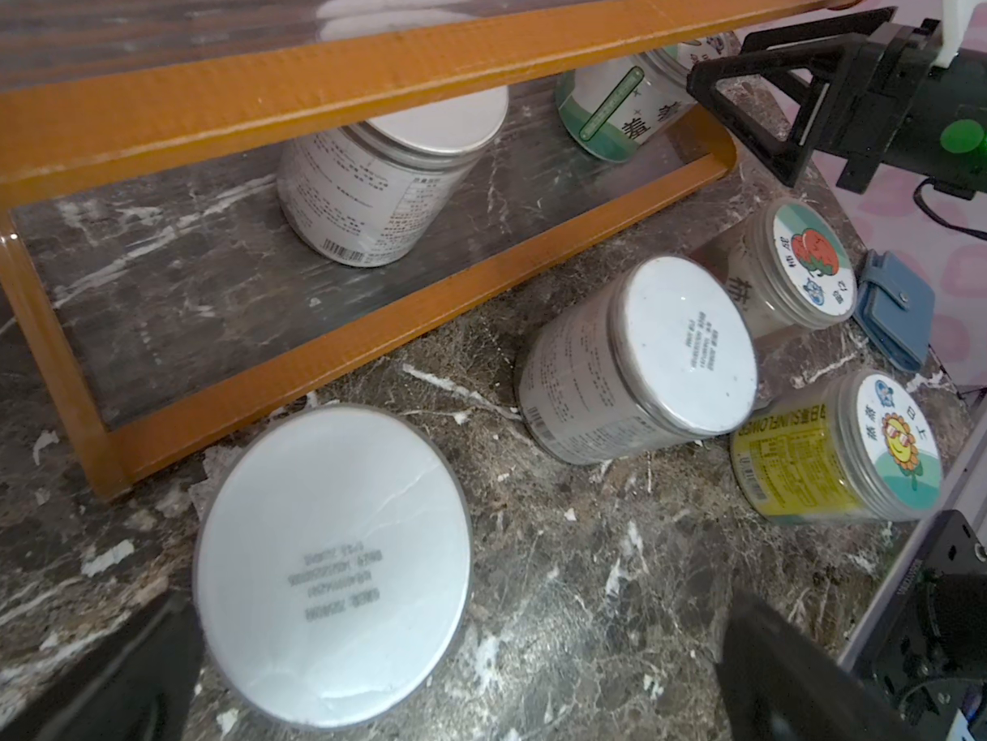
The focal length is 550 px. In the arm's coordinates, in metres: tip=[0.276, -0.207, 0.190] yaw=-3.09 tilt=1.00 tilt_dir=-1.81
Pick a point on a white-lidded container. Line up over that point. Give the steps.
White-lidded container: pixel (330, 562)
Spot straight below the gripper: (348, 614)
Offset right in the picture: about -0.006 m
Offset up in the picture: about 0.013 m
Picture right, in the arm's axes = (cos(yaw), sin(yaw)) = (cos(-3.09), sin(-3.09)) = (-0.999, -0.052)
Picture up, in the arm's axes = (-sin(yaw), cos(yaw)) = (0.052, -0.999)
Move = offset right * picture right + offset up * picture up = -0.006 * (-0.999, -0.052) + 0.013 * (0.052, -0.999) = (0.007, -0.013) m
Target = tip + move = (0.276, -0.207) + (0.007, -0.013) = (0.283, -0.220) m
Distance to move = sqrt(0.007^2 + (-0.013)^2) = 0.015 m
Already lined up (within 0.02 m)? 0.015 < 0.02, so yes
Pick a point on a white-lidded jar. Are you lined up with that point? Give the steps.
White-lidded jar: pixel (638, 372)
Spot straight below the gripper: (348, 614)
Offset right in the picture: about 0.124 m
Offset up in the picture: about 0.089 m
Picture right, in the arm's axes = (cos(yaw), sin(yaw)) = (cos(-3.09), sin(-3.09)) = (-0.999, -0.052)
Picture up, in the arm's axes = (-sin(yaw), cos(yaw)) = (0.052, -0.999)
Move = offset right * picture right + offset up * picture up = 0.124 * (-0.999, -0.052) + 0.089 * (0.052, -0.999) = (-0.119, -0.095) m
Target = tip + move = (0.276, -0.207) + (-0.119, -0.095) = (0.157, -0.302) m
Distance to move = sqrt((-0.119)^2 + (-0.095)^2) = 0.152 m
Lined up (within 0.02 m)? 0.152 >= 0.02, so no
